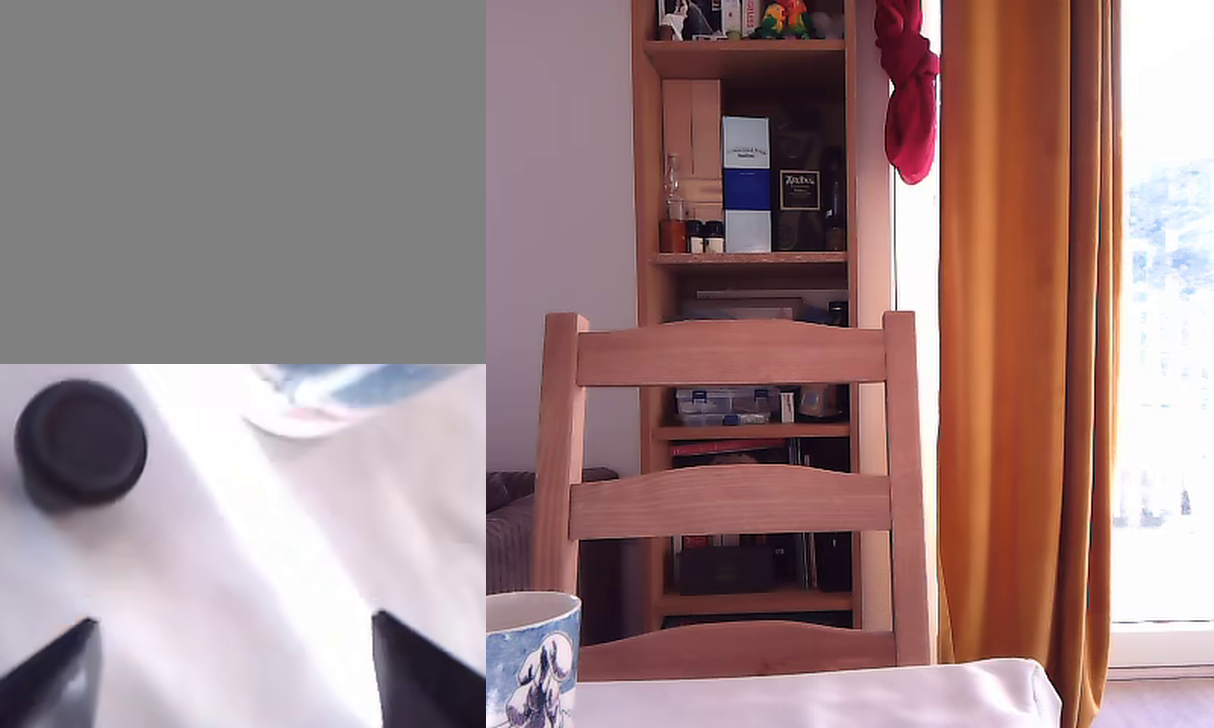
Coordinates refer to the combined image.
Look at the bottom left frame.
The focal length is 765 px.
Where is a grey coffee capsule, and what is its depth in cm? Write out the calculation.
Location: (80, 444)
Opposite edges: (65, 382), (96, 507)
Size in the image = sqrt((96 - 65)**2 + (507 - 382)**2) = 129 px
Actual size ~ 3.7 cm
Depth = focal length * actual size / size in the image = 765 * 3.7 / 129 = 21.9 cm
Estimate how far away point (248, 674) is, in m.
0.249
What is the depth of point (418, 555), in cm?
28.6
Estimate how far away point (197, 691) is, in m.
0.241
